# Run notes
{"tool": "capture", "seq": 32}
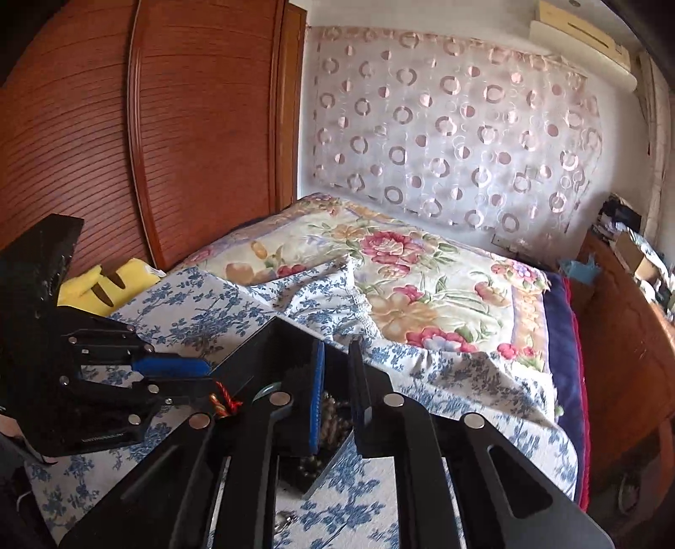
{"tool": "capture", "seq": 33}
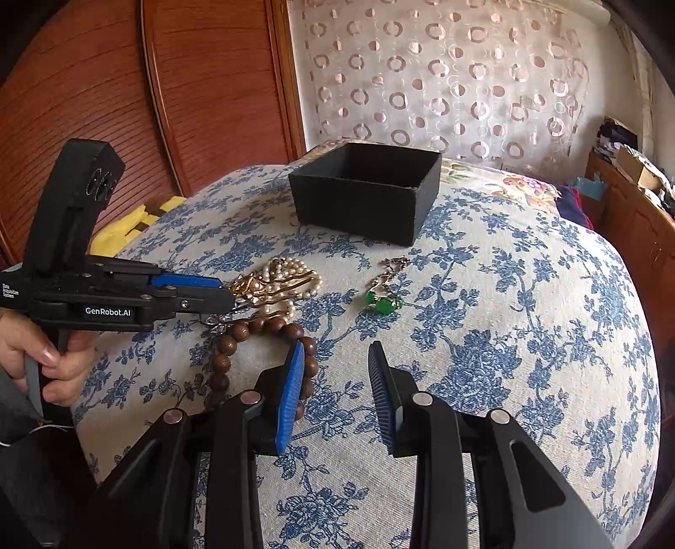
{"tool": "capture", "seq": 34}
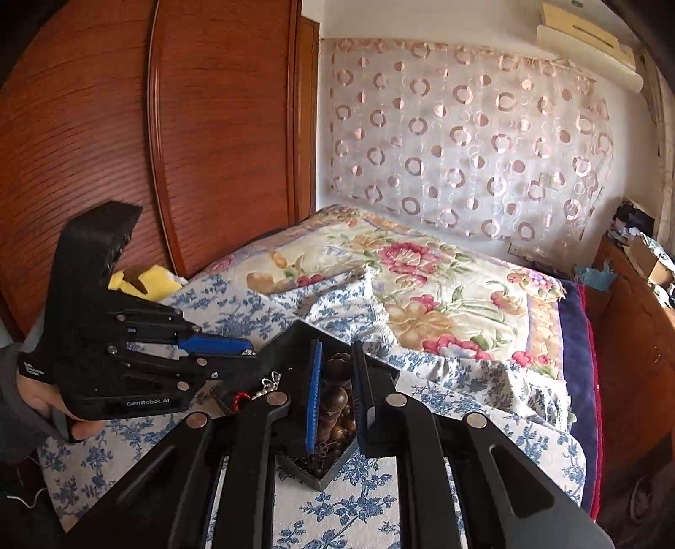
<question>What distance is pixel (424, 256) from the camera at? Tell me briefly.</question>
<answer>The picture puts pixel (424, 256) at a depth of 4ft.</answer>
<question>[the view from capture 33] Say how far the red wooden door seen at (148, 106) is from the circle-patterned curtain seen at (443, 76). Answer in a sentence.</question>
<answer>The 3D distance between the red wooden door seen at (148, 106) and the circle-patterned curtain seen at (443, 76) comes to 6ft.</answer>
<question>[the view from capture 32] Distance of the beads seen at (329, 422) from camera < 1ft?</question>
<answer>Yes.</answer>
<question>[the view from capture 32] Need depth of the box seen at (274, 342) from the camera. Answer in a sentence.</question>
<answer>The box seen at (274, 342) has a depth from the camera of 1ft.</answer>
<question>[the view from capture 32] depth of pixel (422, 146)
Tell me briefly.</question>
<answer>Pixel (422, 146) is at a depth of 5ft.</answer>
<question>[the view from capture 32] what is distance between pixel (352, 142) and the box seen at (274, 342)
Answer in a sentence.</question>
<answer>Going straight from pixel (352, 142) to the box seen at (274, 342) covers 7ft.</answer>
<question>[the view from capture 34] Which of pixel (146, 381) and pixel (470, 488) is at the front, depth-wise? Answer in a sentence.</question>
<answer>Looking at pixel (146, 381) and pixel (470, 488), what sits nearer the lens is pixel (470, 488).</answer>
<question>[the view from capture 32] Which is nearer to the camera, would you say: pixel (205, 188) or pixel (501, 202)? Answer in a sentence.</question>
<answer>Comparing how far pixel (205, 188) and pixel (501, 202) are from the camera, the nearer is pixel (205, 188).</answer>
